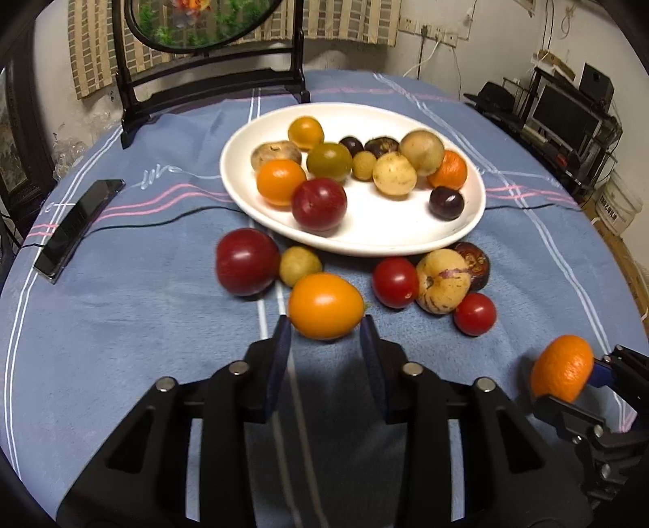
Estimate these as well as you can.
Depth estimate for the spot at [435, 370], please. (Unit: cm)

12.9 cm

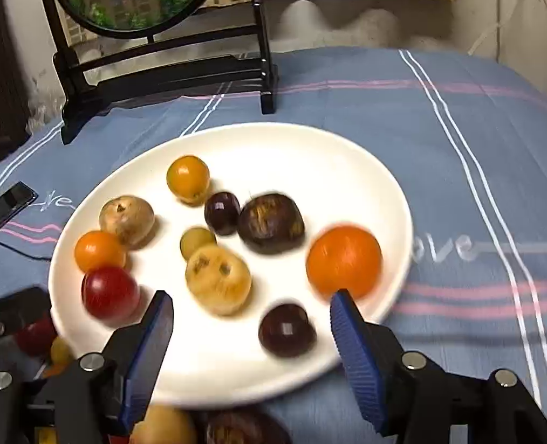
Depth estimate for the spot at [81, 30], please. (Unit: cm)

97.8 cm

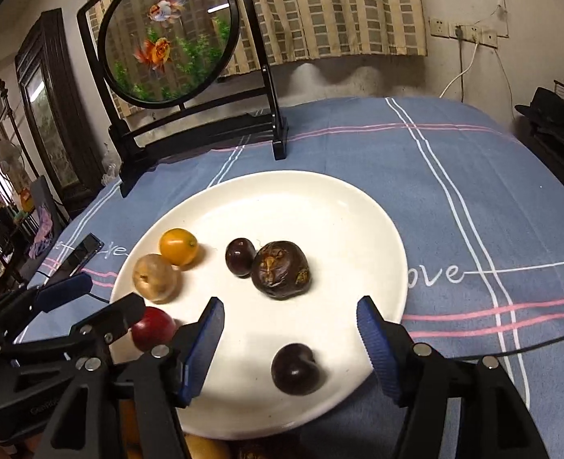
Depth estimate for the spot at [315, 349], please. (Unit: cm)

14.9 cm

